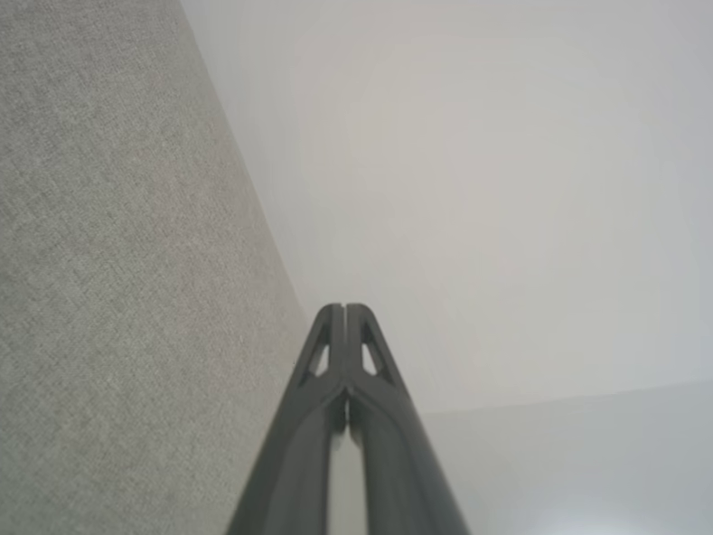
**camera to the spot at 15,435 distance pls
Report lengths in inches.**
5.8 in

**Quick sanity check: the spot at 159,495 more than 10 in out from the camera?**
no

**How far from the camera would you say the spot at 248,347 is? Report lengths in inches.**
12.4 in

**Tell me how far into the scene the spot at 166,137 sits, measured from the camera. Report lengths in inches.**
10.4 in

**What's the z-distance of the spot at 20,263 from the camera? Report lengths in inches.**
6.2 in

